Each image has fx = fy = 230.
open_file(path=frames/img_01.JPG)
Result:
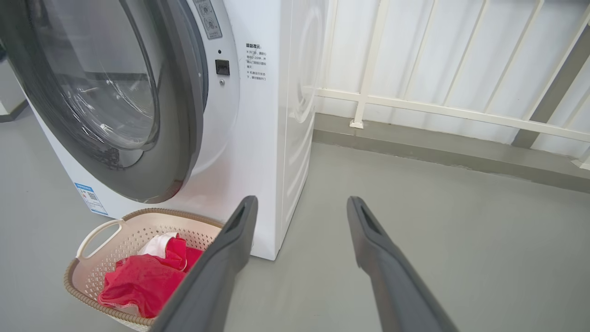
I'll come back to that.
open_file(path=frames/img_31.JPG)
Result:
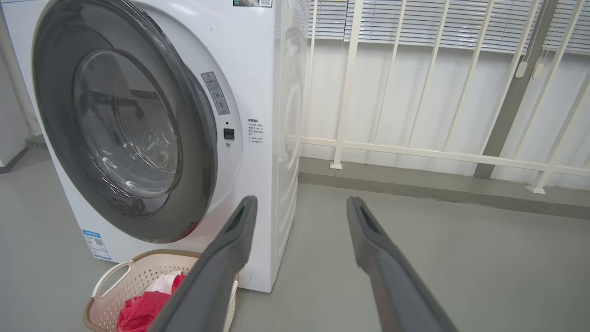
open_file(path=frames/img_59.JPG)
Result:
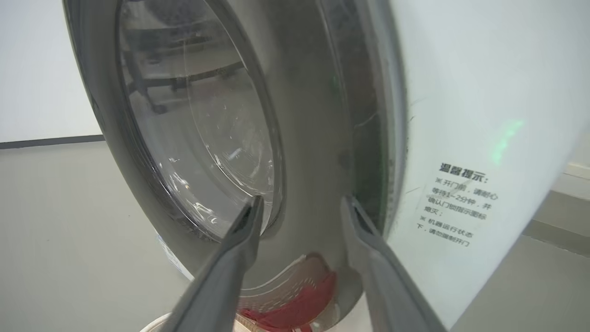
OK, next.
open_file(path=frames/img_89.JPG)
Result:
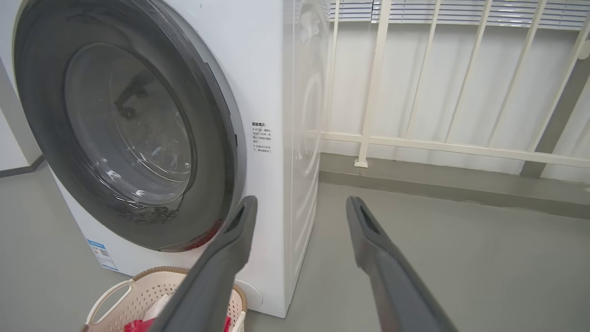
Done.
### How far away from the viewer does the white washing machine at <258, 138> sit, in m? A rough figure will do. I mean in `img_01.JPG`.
0.38 meters.

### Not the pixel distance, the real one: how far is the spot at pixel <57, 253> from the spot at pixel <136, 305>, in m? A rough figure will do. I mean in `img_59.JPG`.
0.36 meters.

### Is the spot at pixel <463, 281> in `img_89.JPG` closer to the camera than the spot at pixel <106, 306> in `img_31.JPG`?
No.

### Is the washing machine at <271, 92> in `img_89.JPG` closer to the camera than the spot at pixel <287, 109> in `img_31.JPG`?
Yes.

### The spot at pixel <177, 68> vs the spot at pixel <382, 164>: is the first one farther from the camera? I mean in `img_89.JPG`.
No.

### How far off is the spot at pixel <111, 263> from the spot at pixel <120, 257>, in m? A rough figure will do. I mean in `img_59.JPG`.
0.03 meters.

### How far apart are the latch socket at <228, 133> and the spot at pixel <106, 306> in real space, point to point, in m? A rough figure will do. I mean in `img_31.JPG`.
0.47 meters.

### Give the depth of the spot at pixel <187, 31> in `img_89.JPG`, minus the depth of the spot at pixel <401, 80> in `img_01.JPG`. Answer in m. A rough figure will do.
-0.81 meters.

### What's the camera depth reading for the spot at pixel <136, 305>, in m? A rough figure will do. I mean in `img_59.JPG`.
0.54 meters.

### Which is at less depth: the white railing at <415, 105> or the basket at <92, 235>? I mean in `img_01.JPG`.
The basket.

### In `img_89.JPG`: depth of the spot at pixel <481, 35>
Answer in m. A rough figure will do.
0.87 meters.

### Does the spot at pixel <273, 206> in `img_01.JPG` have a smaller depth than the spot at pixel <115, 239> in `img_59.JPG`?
Yes.

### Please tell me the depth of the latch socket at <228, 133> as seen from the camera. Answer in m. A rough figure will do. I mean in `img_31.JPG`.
0.47 meters.

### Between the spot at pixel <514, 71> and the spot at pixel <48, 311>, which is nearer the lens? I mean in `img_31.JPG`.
The spot at pixel <48, 311>.

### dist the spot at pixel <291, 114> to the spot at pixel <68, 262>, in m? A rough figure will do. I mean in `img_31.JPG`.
0.85 meters.

